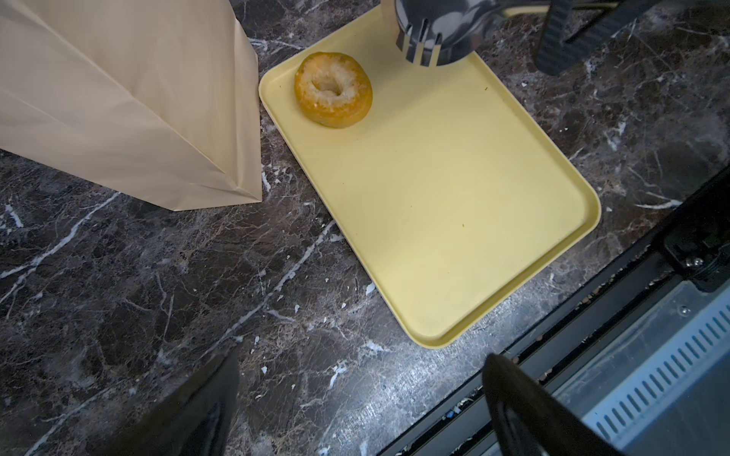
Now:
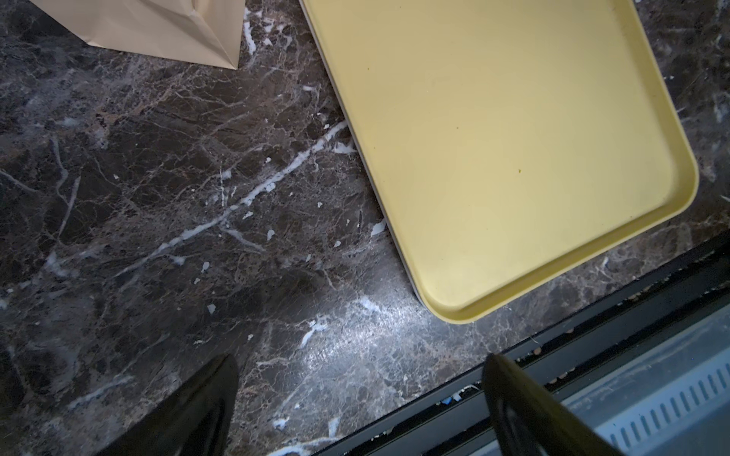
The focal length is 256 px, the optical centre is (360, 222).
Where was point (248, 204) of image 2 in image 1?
[279, 290]
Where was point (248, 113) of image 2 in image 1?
[271, 229]
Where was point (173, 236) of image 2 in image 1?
[234, 323]
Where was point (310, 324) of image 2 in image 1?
[334, 369]
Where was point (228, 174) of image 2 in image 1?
[264, 272]
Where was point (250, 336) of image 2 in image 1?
[293, 386]
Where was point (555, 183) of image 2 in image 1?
[492, 227]
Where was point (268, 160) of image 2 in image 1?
[288, 257]
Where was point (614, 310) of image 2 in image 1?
[573, 314]
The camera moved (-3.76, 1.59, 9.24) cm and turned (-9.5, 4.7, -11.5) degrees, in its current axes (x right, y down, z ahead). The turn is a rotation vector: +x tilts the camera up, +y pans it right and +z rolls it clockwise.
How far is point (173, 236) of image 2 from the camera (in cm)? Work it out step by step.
Match in image 1: (234, 323)
Lens distortion: small
Without the rotation = (234, 323) rotated by (9.5, -4.7, 11.5) degrees = (199, 252)
Parallax in x = 199 - 173 = 26 px
Pixels from centre = 199 - 360 = -161 px
Depth = (focal length * move right - pixels from centre * move ahead) / parallax = (256 * (-3.76) - (-161) * 9.24) / 26 = (-962.56 - (-1487.64)) / 26 = 525.08 / 26 = 20.2 cm
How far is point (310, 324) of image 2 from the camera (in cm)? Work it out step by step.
Match in image 1: (334, 369)
Lens distortion: small, but non-square pixels can throw off triangulation
Depth: about 20.7 cm
